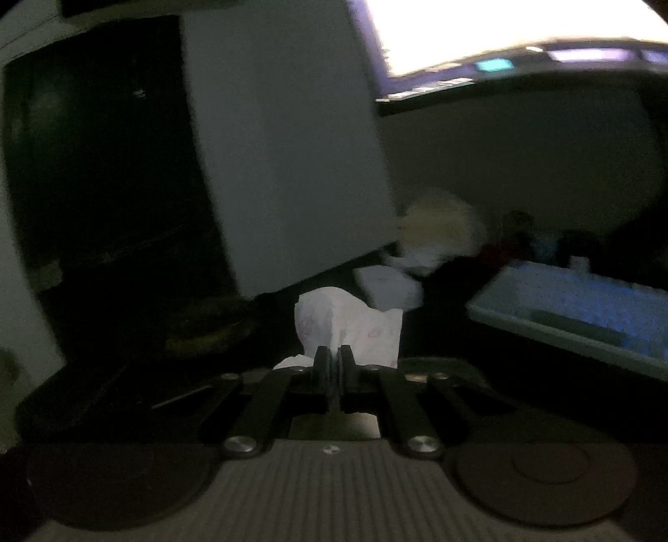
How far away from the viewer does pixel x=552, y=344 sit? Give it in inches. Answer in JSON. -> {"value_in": 10.5}
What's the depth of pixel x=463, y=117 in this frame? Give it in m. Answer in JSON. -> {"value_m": 0.599}
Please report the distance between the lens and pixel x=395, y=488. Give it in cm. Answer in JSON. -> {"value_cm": 4.3}
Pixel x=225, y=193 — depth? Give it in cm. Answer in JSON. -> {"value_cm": 128.2}
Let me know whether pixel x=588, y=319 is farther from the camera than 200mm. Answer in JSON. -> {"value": true}
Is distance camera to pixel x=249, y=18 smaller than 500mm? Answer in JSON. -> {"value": false}
